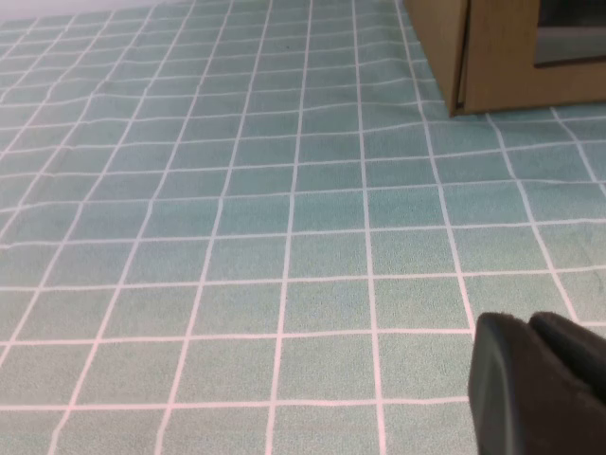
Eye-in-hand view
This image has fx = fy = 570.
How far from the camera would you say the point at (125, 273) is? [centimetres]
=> 32.4 centimetres.
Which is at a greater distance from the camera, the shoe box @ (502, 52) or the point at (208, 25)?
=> That's the point at (208, 25).
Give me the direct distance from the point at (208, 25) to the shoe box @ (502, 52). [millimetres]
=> Approximately 335 millimetres.
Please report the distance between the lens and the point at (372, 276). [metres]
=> About 0.305 metres from the camera.
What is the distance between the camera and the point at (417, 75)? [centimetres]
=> I'd say 46.8 centimetres.
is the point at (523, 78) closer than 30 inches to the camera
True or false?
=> True
